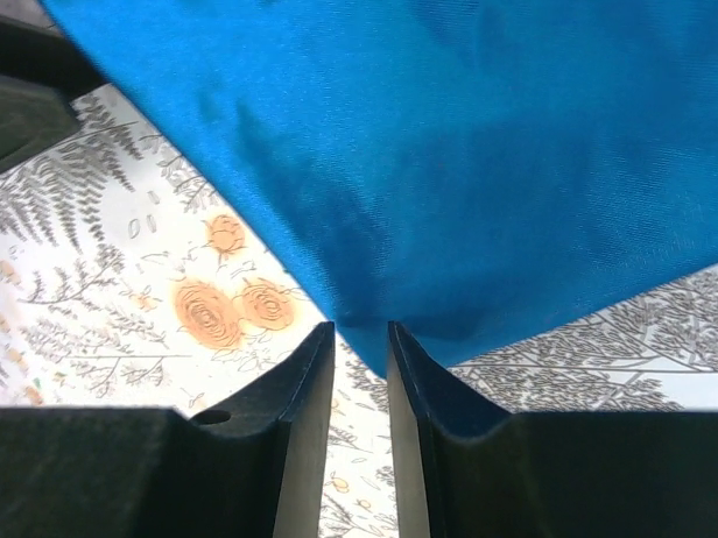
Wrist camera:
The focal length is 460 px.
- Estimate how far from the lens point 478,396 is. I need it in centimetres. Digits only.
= 8.6
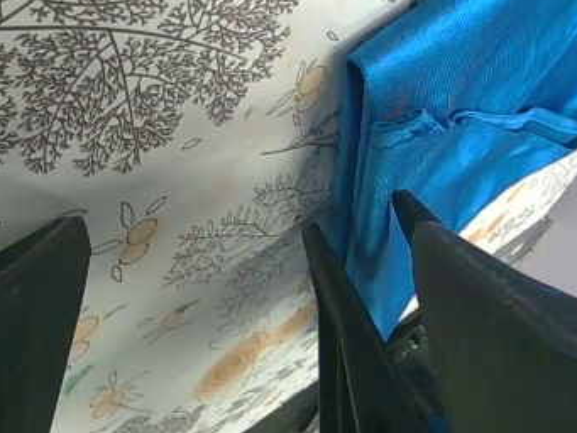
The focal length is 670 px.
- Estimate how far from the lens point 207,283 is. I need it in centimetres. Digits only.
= 22.2
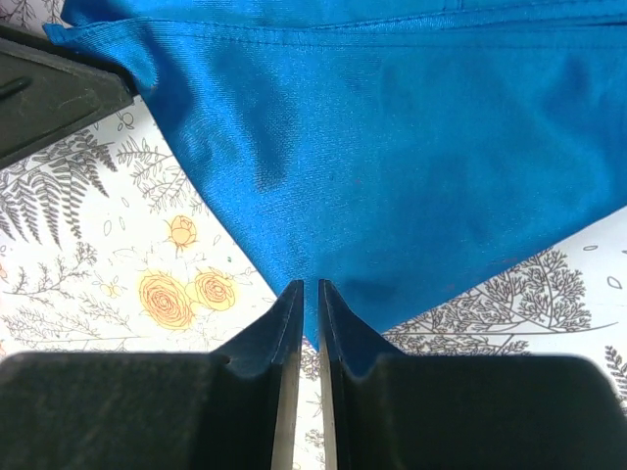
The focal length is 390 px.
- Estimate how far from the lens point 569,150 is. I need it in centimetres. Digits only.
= 13.0
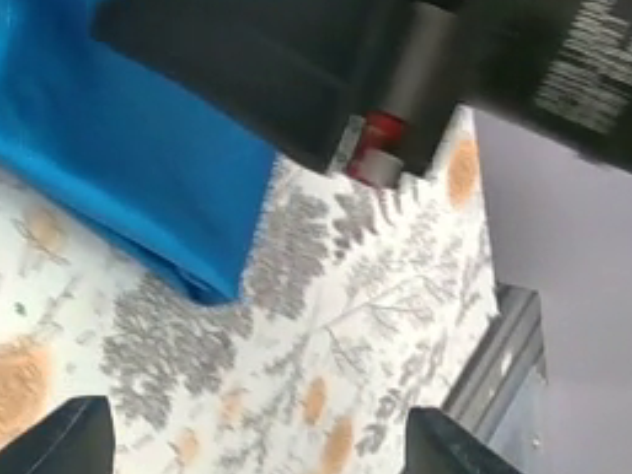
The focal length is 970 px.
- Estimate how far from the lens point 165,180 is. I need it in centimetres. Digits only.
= 29.7
